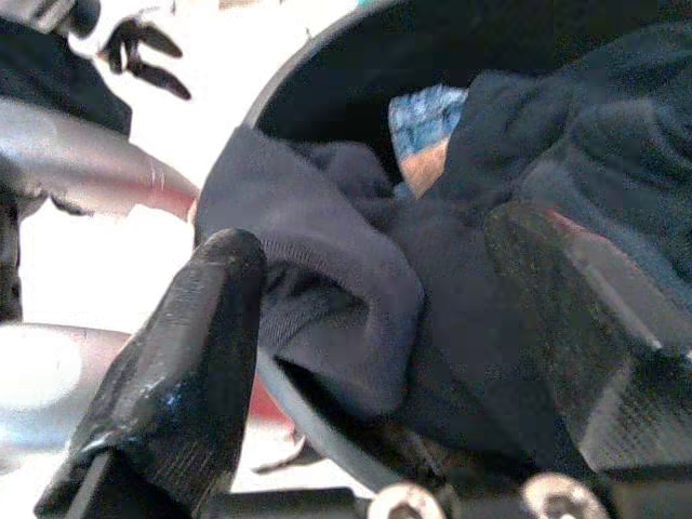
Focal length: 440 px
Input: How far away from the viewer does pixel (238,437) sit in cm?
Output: Maybe 7.4 centimetres.
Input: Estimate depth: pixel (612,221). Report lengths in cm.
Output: Depth: 15.4 centimetres.
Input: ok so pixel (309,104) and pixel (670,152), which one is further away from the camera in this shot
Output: Pixel (309,104) is deeper.
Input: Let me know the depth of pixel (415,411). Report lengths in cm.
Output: Approximately 15.3 centimetres.
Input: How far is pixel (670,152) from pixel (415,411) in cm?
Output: Straight line: 12.5 centimetres.
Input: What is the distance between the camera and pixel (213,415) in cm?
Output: 6.4 centimetres, roughly.
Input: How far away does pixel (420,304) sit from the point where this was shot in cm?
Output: 15.0 centimetres, roughly.
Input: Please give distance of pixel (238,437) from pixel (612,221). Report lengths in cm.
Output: ~14.4 centimetres
